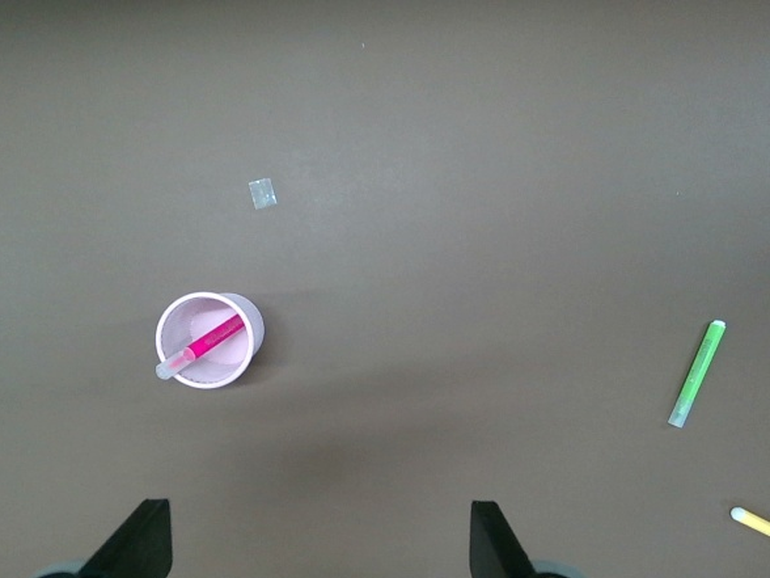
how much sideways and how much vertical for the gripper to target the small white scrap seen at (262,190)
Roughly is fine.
In the wrist camera view, aligning the jaws with the small white scrap seen at (262,190) takes a move of 4 inches left and 7 inches up.
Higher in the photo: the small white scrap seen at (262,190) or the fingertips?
In the photo, the small white scrap seen at (262,190) appears higher than the fingertips.
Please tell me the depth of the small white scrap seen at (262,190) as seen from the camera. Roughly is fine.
Along the camera's viewing axis, the small white scrap seen at (262,190) is 21 inches out.
